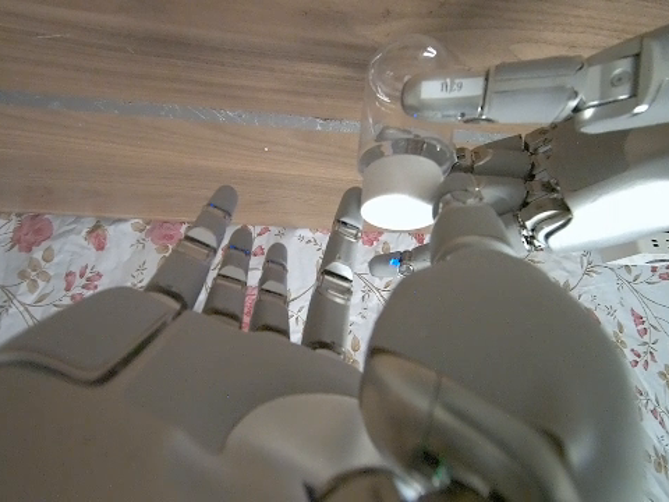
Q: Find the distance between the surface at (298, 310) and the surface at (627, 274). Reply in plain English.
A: It's about 742 millimetres.
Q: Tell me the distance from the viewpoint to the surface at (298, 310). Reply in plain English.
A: Around 539 millimetres.
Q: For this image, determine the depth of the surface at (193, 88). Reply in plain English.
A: The depth is 272 millimetres.
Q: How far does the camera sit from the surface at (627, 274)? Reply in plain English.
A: 759 millimetres or so.
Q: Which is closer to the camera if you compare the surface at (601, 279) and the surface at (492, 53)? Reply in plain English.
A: That's the surface at (492, 53).
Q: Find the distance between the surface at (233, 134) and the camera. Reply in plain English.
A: Maybe 330 millimetres.
